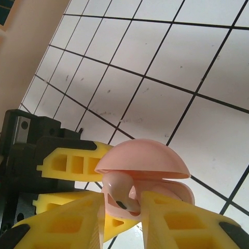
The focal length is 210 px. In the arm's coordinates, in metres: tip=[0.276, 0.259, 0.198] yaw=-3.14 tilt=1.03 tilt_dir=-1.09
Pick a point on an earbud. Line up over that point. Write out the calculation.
Earbud: at (118, 191)
Spot straight below the gripper: (126, 202)
Error right in the picture ≈ -0.002 m
Error up in the picture ≈ 0.005 m
Picture right, in the arm's axes = (cos(yaw), sin(yaw)) = (cos(-3.14), sin(-3.14)) = (-1.000, -0.002)
Picture up, in the arm's axes = (-sin(yaw), cos(yaw)) = (0.002, -1.000)
Move = error right * picture right + error up * picture up = -0.002 * (-1.000, -0.002) + 0.005 * (0.002, -1.000) = (0.002, -0.005) m
Target = tip + move = (0.276, 0.259) + (0.002, -0.005) = (0.278, 0.254) m
Distance to move = sqrt(0.002^2 + (-0.005)^2) = 0.005 m
Lined up before moving (within 0.02 m)? 0.005 < 0.02, so yes
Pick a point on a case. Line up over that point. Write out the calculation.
Case: at (141, 158)
Spot straight below the gripper: (126, 202)
Error right in the picture ≈ 0.010 m
Error up in the picture ≈ 0.019 m
Picture right, in the arm's axes = (cos(yaw), sin(yaw)) = (cos(-3.14), sin(-3.14)) = (-1.000, -0.002)
Picture up, in the arm's axes = (-sin(yaw), cos(yaw)) = (0.002, -1.000)
Move = error right * picture right + error up * picture up = 0.010 * (-1.000, -0.002) + 0.019 * (0.002, -1.000) = (-0.010, -0.019) m
Target = tip + move = (0.276, 0.259) + (-0.010, -0.019) = (0.266, 0.240) m
Distance to move = sqrt((-0.010)^2 + (-0.019)^2) = 0.021 m
Lined up before moving (within 0.02 m)? 0.021 >= 0.02, so no
